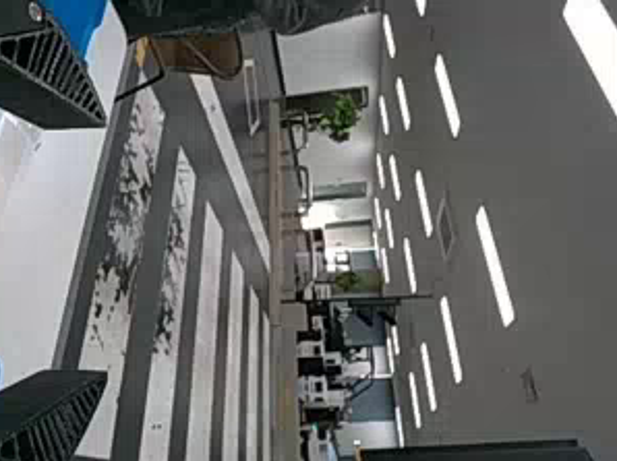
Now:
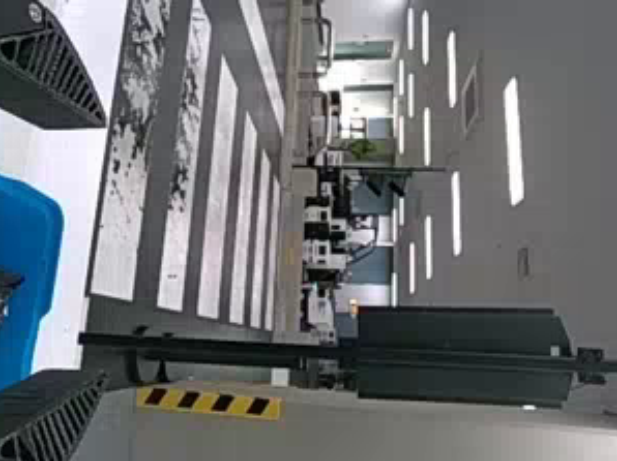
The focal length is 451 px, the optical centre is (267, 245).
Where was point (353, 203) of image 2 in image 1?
[345, 335]
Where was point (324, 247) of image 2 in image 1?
[320, 383]
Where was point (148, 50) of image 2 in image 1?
[134, 199]
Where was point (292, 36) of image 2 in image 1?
[273, 182]
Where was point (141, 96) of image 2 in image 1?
[127, 240]
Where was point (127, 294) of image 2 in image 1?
[104, 451]
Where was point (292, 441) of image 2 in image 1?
out of view
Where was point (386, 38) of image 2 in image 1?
[359, 179]
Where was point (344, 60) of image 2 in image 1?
[323, 201]
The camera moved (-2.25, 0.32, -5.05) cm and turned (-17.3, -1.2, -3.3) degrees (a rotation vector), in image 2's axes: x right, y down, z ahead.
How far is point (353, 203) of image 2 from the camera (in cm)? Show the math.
Same point in image 1: (345, 335)
Lens distortion: small
Without the rotation = (345, 335) rotated by (17.3, 1.2, 3.3) degrees = (352, 202)
Disparity in x = 352 - 353 = -1 px, too small to triangulate
Depth by eye ~ 1054.8 cm
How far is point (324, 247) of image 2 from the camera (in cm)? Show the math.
Same point in image 1: (320, 383)
Lens distortion: small
Without the rotation = (320, 383) rotated by (17.3, 1.2, 3.3) degrees = (323, 246)
Disparity in x = 323 - 324 = -1 px, too small to triangulate
Depth by eye ~ 976.3 cm
